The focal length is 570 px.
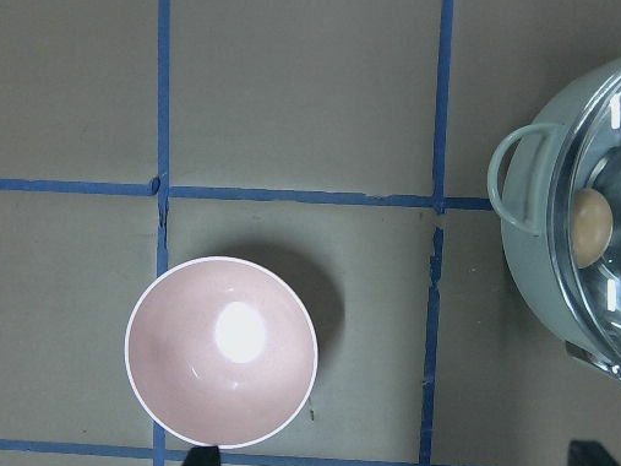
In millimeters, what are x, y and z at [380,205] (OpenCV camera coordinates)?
(60, -24, 490)

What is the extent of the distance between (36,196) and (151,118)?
125 millimetres

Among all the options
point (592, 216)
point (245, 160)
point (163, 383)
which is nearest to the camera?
point (592, 216)

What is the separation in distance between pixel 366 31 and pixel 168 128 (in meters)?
0.189

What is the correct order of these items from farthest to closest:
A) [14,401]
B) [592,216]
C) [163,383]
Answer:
[14,401], [163,383], [592,216]

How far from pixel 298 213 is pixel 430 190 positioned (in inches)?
4.57

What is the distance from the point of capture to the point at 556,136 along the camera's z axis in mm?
357

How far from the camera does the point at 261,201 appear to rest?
500 millimetres

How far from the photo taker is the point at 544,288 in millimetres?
377

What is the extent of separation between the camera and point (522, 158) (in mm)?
401

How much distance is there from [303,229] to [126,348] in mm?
172

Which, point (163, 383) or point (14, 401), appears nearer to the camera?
point (163, 383)

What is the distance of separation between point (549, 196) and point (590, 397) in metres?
0.231

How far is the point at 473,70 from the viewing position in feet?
1.563

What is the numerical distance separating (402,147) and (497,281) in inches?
5.59

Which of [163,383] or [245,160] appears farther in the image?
[245,160]

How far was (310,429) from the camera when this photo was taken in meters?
0.506

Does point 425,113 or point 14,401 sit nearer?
point 425,113

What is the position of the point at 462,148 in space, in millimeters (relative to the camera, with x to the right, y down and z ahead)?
(129, -72, 480)

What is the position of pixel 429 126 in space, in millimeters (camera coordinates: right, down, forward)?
(101, -90, 482)

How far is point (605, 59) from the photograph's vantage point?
18.33 inches

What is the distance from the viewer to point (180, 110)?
0.503m

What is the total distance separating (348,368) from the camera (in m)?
0.500
